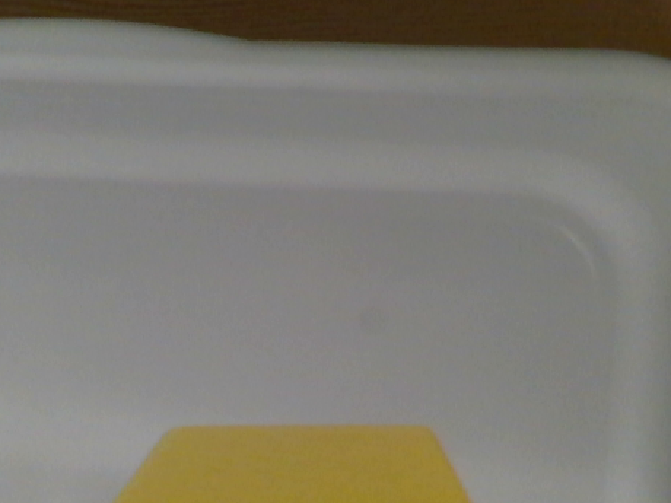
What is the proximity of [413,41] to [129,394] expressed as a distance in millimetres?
234

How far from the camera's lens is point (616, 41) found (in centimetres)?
45.5

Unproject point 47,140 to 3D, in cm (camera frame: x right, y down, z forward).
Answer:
(-14.7, -5.7, 45.2)

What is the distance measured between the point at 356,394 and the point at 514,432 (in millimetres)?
83

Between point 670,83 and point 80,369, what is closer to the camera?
point 670,83

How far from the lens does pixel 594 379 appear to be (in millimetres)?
460

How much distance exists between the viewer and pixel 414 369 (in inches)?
18.14

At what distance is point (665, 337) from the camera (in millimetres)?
455

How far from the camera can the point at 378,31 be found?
17.95 inches

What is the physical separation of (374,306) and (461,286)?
0.149ft

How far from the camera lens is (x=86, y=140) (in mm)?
451

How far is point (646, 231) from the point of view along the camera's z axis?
449mm

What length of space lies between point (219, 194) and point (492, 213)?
0.14 meters

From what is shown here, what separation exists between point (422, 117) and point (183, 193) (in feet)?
0.42

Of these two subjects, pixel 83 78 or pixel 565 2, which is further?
pixel 565 2

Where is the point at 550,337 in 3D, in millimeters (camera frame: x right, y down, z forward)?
(109, 44, 458)

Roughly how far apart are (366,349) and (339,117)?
0.12 m

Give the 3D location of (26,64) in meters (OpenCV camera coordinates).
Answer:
(-0.117, -0.071, 0.337)

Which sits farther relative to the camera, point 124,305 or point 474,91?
point 124,305

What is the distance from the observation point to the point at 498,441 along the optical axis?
46.4 cm

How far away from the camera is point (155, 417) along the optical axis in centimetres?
46.5
